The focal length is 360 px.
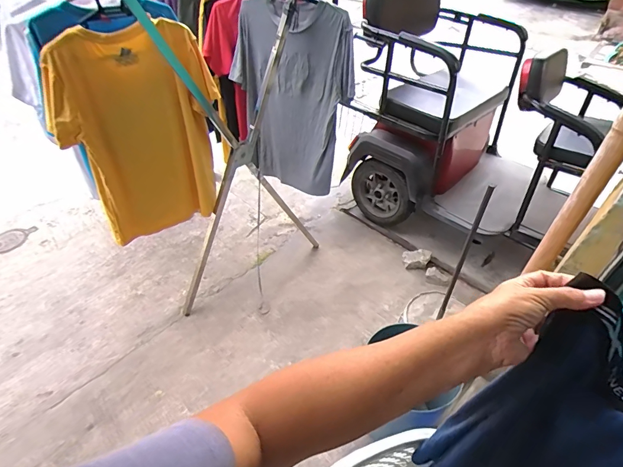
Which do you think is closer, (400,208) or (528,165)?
(400,208)

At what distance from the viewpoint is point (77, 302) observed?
1.883 metres

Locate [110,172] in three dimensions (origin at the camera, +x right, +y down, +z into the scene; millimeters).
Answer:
(-617, -187, 1101)

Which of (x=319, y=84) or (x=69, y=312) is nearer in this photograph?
(x=319, y=84)

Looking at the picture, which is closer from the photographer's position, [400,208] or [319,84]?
[319,84]

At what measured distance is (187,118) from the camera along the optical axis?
44.74 inches

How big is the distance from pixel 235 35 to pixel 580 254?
1.235 metres

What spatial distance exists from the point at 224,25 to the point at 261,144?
1.433 ft

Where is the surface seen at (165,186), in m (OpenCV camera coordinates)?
(-0.520, -0.167, 1.284)

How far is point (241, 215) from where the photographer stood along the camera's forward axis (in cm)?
220.2

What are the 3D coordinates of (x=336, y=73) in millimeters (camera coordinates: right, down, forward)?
(84, -537, 1213)

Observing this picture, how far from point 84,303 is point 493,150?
2521 millimetres

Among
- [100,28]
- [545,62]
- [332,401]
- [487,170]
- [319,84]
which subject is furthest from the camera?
[487,170]

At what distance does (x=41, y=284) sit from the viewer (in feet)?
6.371

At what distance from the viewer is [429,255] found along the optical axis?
6.113ft

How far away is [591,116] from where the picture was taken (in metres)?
1.725

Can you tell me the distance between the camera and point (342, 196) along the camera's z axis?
2294mm

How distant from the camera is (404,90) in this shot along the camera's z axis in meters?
1.757

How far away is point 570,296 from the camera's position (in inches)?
12.09

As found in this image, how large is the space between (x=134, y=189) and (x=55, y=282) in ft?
3.789

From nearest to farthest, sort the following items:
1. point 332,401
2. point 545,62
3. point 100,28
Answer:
1. point 332,401
2. point 100,28
3. point 545,62

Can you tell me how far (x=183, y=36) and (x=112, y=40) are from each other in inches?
6.83

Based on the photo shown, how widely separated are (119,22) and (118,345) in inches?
51.28
